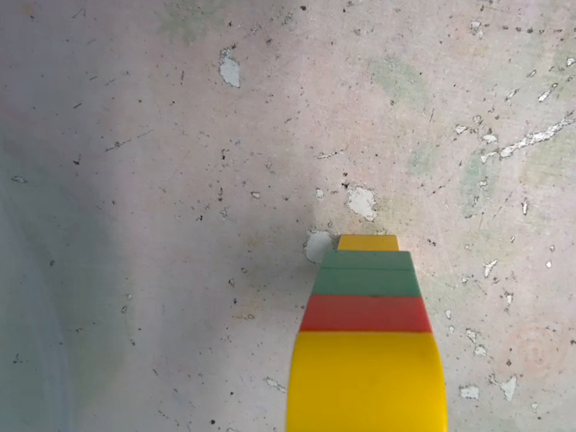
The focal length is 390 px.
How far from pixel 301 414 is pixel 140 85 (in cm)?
18.0

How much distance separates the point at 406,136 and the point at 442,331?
4.20 inches

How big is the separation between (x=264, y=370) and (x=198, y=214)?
95 mm

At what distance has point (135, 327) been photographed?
0.821 feet

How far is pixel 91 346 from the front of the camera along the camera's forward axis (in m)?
0.260

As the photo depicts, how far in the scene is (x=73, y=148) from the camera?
0.747 ft

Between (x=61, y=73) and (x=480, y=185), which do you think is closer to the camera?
(x=480, y=185)

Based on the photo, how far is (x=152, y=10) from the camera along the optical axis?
0.201 meters

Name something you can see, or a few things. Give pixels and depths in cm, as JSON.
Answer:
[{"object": "rounded yellow plastic brick", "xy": [366, 411], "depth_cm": 7.4}]

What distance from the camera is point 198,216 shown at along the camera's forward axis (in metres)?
0.224

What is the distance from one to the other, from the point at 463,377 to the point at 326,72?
0.589 ft

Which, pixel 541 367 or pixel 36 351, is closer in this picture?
pixel 541 367

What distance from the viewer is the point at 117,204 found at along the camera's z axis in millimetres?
231

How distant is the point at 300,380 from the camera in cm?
8.0

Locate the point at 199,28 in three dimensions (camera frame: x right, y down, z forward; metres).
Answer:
(-0.039, -0.082, 0.199)

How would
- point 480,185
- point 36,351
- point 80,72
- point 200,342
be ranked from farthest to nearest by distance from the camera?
point 36,351 → point 200,342 → point 80,72 → point 480,185

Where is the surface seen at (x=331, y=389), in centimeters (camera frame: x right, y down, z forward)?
(0.9, 3.2, 7.7)

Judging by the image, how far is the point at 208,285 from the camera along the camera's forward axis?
0.234 m
